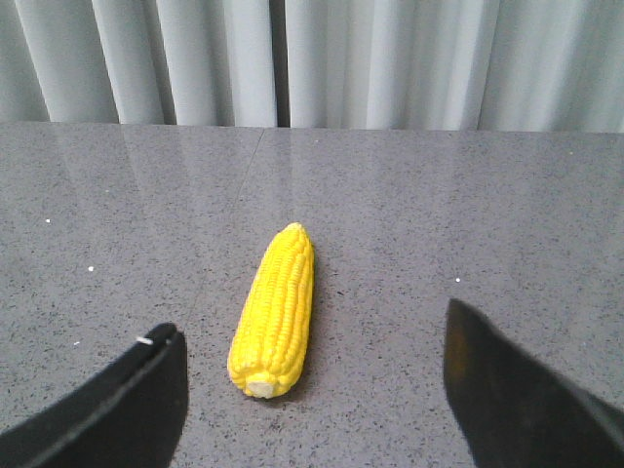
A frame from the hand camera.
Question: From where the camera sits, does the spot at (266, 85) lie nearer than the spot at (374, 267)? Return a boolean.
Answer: False

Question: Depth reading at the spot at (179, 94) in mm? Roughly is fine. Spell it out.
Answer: Seven hundred fourteen millimetres

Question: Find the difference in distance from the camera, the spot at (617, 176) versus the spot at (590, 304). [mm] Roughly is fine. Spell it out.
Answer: One hundred seventy-four millimetres

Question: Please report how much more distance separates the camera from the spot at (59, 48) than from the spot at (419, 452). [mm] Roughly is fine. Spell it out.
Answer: Three hundred ninety-four millimetres

